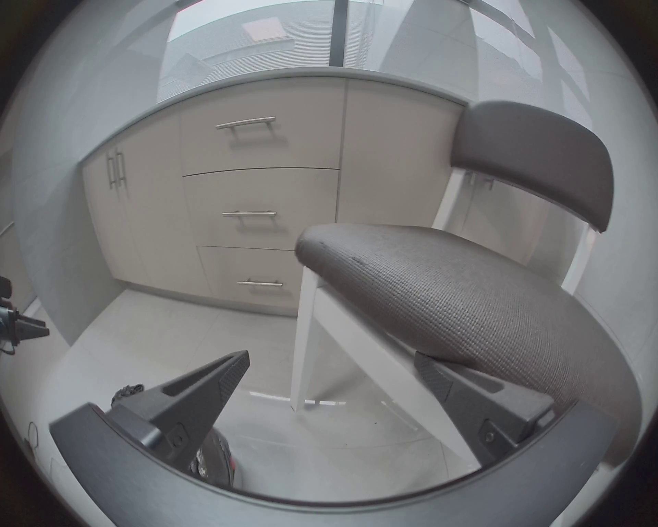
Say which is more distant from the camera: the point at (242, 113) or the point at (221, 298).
the point at (221, 298)

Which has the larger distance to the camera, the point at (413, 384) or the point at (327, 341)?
the point at (327, 341)

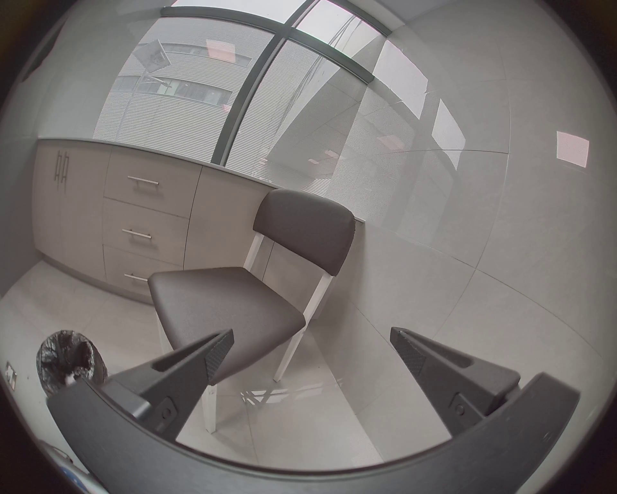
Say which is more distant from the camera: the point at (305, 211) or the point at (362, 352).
the point at (362, 352)

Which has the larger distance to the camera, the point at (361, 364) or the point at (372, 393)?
the point at (361, 364)

